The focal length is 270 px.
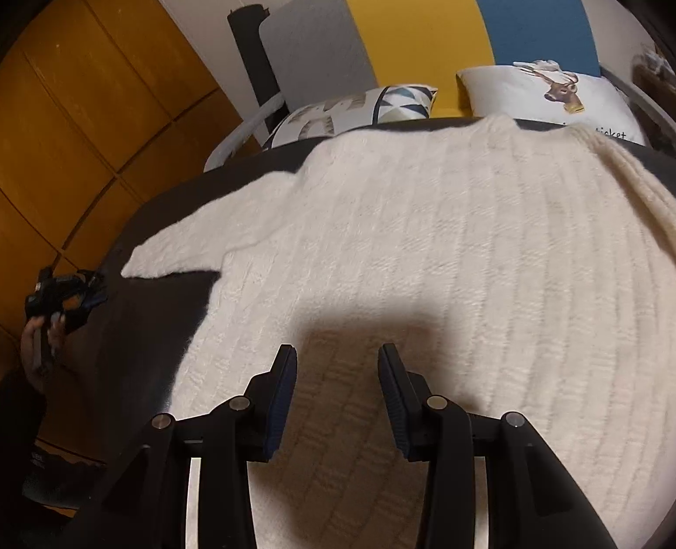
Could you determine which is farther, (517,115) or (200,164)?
(200,164)

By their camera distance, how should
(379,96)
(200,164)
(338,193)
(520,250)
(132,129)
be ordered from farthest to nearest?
(200,164) > (132,129) > (379,96) > (338,193) > (520,250)

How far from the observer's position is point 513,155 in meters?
0.19

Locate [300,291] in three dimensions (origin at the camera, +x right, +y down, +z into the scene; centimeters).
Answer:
(-2.6, 1.2, 18.8)

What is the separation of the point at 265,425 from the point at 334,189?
0.704ft

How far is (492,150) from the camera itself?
199 mm

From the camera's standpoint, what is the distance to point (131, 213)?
2.771ft

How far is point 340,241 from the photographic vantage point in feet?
0.67

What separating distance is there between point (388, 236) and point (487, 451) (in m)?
0.15

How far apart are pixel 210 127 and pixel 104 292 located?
41.75 inches

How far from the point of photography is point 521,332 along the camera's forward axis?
0.382ft

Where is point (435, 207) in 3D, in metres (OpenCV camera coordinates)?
(0.073, -0.051, 0.189)

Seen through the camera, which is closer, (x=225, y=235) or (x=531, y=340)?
(x=531, y=340)

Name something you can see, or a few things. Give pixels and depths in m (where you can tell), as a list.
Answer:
- dark roll (252, 53)
- cream ribbed knit sweater (448, 237): 0.169 m
- dark grey table (133, 324): 0.310 m

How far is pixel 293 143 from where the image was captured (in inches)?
16.24

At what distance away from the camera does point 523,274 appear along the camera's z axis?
13.3 centimetres

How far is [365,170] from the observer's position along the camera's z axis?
0.24 m

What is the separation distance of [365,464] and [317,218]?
18.9 centimetres
